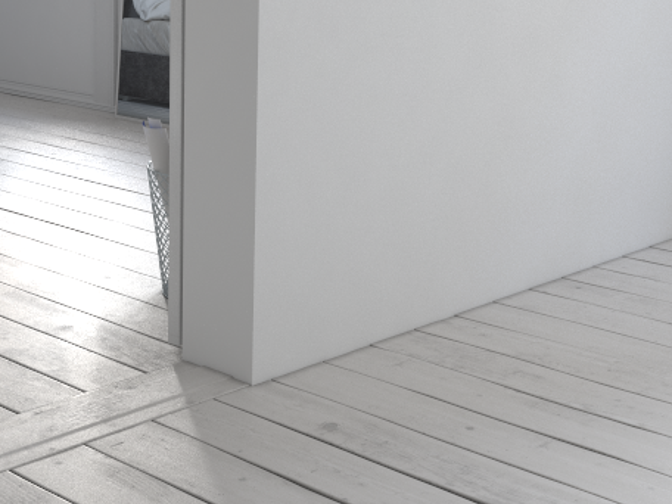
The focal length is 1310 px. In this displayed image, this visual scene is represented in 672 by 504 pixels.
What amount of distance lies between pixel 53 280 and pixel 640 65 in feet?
6.06

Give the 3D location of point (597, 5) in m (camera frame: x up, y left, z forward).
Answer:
(0.70, -0.74, 3.72)

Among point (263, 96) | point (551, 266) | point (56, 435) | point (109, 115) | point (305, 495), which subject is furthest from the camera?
point (109, 115)

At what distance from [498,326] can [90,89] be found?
3834 mm

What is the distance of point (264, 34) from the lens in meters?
2.71

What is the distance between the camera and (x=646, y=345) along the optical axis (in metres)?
3.27

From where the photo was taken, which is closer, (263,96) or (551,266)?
(263,96)

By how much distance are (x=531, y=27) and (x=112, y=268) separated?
1353 millimetres

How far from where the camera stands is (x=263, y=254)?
284cm

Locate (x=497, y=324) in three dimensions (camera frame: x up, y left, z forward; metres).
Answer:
(-0.18, -0.41, 3.38)

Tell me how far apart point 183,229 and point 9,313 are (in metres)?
0.64

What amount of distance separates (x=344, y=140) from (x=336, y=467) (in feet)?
2.66

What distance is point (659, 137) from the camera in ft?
13.6

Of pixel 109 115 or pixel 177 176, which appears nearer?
pixel 177 176

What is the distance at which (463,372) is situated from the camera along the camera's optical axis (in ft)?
9.95

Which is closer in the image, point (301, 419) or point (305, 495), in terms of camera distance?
point (305, 495)

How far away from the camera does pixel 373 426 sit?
2697 mm

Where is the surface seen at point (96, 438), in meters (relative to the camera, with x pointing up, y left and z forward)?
(-0.36, 0.47, 2.57)

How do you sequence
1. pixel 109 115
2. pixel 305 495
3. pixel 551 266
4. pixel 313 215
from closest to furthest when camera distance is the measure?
pixel 305 495, pixel 313 215, pixel 551 266, pixel 109 115

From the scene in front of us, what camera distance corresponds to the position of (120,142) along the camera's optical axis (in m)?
5.71

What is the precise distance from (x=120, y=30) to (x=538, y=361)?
375 cm

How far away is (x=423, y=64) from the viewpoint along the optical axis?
3.15 metres

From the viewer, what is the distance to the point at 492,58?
3368 millimetres
